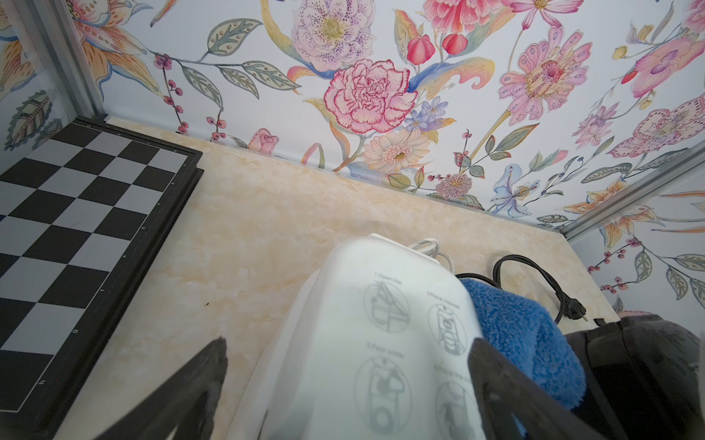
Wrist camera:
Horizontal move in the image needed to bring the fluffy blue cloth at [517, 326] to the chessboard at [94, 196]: left.
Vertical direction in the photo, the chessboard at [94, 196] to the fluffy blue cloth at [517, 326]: down.
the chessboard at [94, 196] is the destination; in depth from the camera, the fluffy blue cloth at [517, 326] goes farther
